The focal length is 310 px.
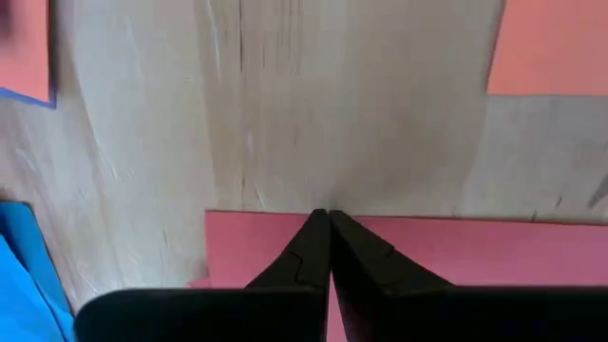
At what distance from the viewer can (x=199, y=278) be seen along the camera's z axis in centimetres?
13.1

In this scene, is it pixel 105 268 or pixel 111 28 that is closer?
pixel 111 28

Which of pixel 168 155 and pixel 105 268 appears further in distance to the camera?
pixel 105 268

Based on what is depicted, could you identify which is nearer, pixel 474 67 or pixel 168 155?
pixel 474 67

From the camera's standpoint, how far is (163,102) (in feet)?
0.338

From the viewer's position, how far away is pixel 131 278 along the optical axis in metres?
0.136

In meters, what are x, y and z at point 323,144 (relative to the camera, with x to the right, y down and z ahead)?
(0.006, -0.009, 0.103)

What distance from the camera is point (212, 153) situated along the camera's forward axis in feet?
0.355

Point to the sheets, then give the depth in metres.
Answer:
(418, 247), 0.114 metres

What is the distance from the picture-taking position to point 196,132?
106 mm

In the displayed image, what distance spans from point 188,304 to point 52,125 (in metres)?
0.114

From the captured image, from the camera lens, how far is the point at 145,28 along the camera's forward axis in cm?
9.5

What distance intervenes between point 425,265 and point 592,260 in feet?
0.186

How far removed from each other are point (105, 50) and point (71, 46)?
0.012 metres

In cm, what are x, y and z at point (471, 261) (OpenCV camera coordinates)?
(6.2, 3.3, 11.3)

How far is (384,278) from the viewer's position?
6.1cm

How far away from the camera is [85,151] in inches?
4.46
